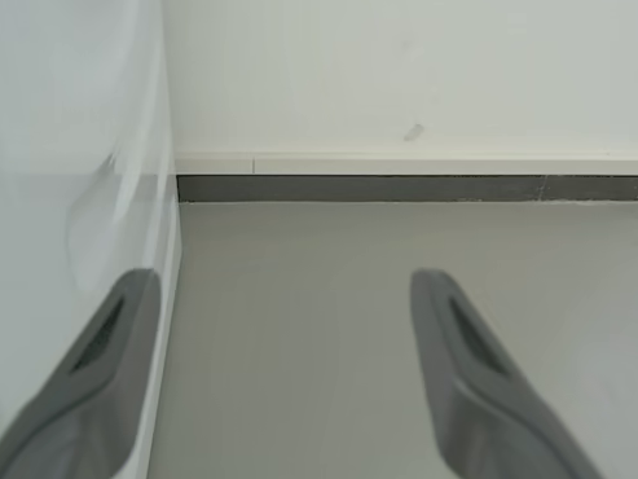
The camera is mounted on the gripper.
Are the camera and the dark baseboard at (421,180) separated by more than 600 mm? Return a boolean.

True

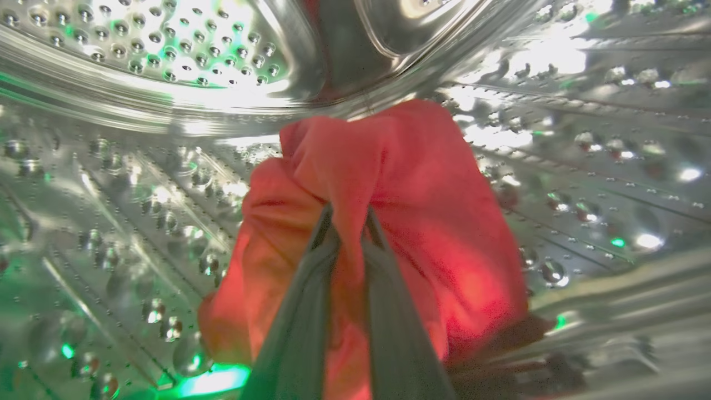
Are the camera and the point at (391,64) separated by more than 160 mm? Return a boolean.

True

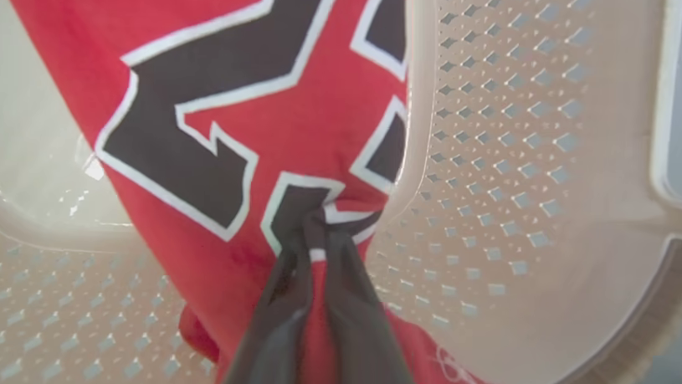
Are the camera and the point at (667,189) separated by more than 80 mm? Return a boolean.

True

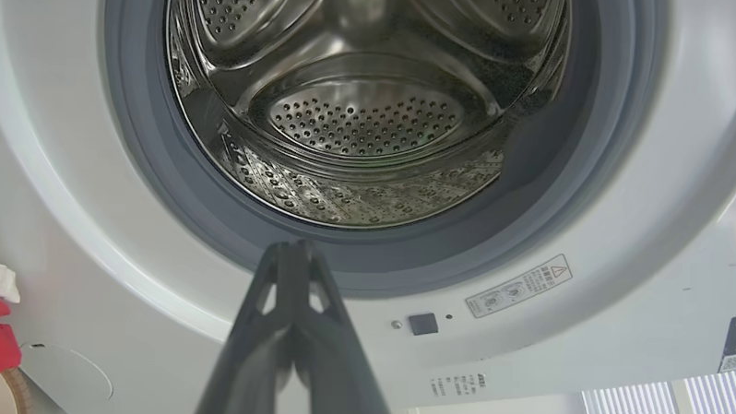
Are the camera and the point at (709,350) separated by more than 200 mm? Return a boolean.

True

